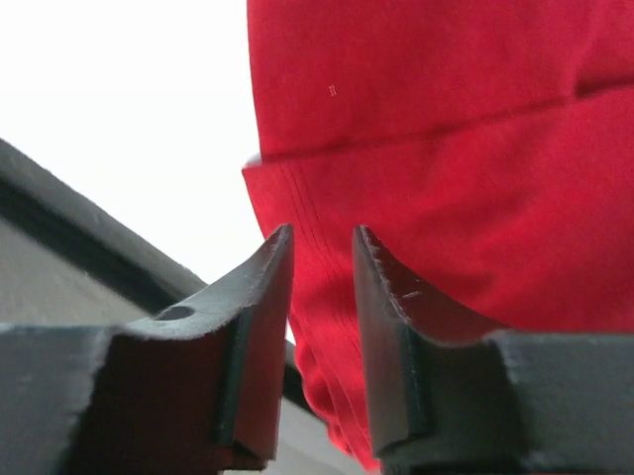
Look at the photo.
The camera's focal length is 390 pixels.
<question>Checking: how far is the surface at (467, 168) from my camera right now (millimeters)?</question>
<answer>159 millimeters.</answer>
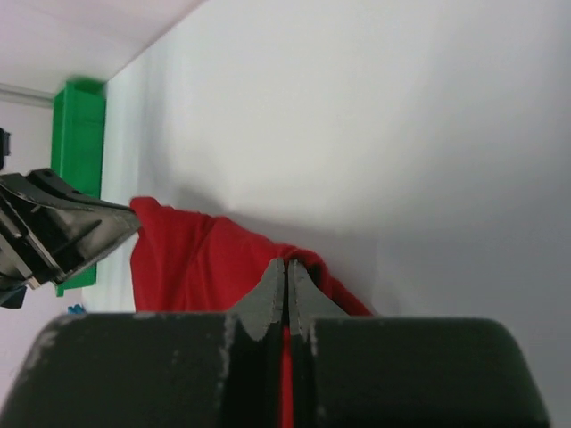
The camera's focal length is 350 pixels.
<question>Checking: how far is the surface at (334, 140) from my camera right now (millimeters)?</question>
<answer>161 millimeters.</answer>
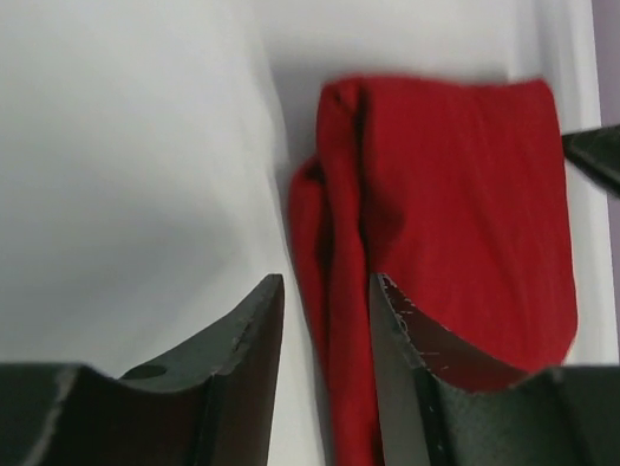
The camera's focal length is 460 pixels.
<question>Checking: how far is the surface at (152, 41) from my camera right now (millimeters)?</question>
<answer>138 millimeters.</answer>
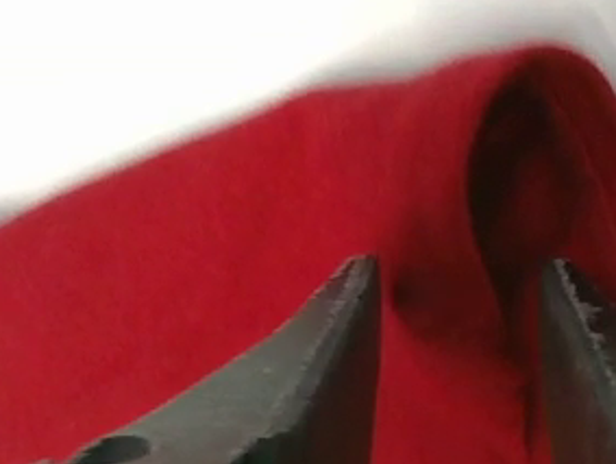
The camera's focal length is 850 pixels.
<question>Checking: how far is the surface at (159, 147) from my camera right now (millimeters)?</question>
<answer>227 millimeters.</answer>
